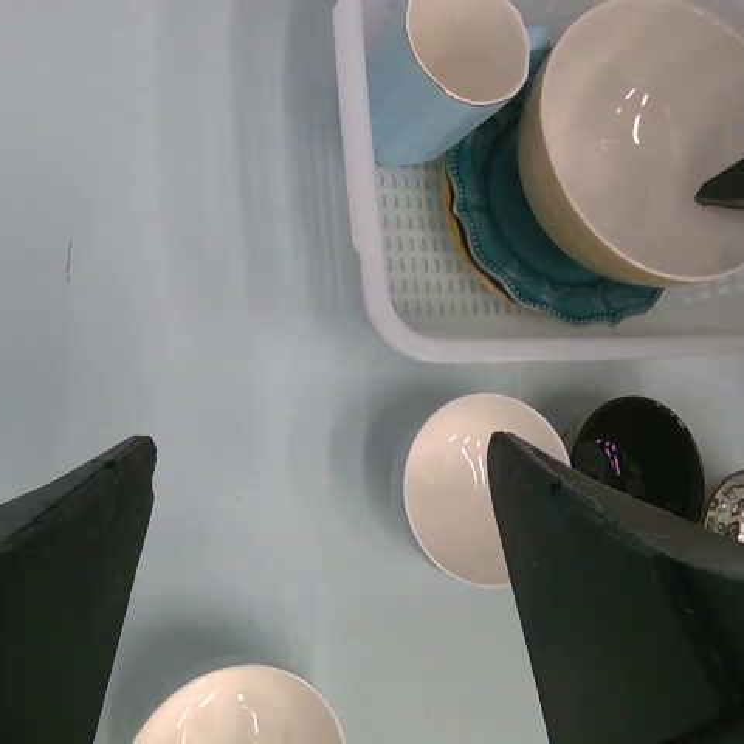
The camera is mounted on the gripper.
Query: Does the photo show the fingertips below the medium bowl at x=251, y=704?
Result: No.
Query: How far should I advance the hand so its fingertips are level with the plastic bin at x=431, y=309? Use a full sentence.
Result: The approach depth from the fingertips to the plastic bin at x=431, y=309 is about 22.9 cm.
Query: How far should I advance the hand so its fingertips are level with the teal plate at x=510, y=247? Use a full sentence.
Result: The approach depth from the fingertips to the teal plate at x=510, y=247 is about 26.5 cm.
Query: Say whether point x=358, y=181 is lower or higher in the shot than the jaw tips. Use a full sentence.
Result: In the shot, point x=358, y=181 appears higher than the jaw tips.
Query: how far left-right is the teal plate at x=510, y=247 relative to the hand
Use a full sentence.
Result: Measured sideways from the fingers, the position of the teal plate at x=510, y=247 is 13.4 cm to the right.
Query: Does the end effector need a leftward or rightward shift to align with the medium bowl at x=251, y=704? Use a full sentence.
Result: With the gripper as reference, the medium bowl at x=251, y=704 sits to the left.
